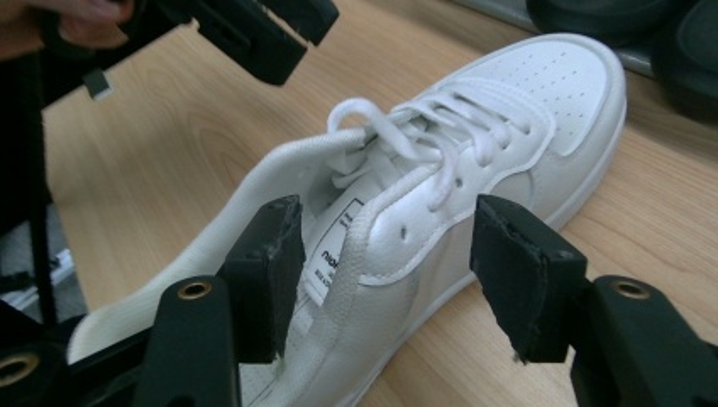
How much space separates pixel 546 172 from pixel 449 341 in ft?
0.298

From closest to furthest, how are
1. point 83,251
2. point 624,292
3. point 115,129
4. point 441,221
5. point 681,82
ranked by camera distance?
1. point 624,292
2. point 441,221
3. point 681,82
4. point 83,251
5. point 115,129

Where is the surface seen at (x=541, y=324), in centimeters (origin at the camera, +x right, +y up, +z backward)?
(3.5, -2.3, -7.0)

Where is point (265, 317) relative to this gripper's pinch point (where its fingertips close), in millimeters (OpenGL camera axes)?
(-26, -15, 43)

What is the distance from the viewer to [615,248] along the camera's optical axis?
0.604 feet

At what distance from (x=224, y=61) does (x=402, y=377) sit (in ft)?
1.024

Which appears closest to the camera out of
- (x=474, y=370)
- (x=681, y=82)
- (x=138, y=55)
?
(x=474, y=370)

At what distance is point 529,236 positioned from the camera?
0.249 ft

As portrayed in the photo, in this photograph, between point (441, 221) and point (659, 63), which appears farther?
point (659, 63)

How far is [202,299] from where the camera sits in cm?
6.4

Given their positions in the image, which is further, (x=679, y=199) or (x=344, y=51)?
(x=344, y=51)

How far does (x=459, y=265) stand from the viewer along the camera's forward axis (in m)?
0.166

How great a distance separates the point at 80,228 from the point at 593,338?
32.4 cm

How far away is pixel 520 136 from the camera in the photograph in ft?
0.515

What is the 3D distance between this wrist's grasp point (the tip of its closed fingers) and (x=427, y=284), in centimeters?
5.6

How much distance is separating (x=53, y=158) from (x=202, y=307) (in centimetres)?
36.3

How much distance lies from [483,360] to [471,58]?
21.4 centimetres

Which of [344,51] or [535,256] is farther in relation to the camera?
[344,51]

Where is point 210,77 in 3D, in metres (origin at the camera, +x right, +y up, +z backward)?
(-0.136, 0.116, -0.338)

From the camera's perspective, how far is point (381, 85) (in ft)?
0.929

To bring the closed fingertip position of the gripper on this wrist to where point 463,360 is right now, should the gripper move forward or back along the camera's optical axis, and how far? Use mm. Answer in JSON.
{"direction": "forward", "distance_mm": 60}

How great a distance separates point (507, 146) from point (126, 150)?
0.988 feet

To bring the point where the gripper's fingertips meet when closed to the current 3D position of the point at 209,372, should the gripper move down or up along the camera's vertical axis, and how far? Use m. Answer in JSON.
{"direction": "down", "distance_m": 0.017}

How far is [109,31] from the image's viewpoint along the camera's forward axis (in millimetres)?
166

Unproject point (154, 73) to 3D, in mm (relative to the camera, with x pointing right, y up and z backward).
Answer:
(-200, 128, -361)

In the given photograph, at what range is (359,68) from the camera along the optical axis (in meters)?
0.299

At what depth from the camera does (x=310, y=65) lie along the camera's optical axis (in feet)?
1.034
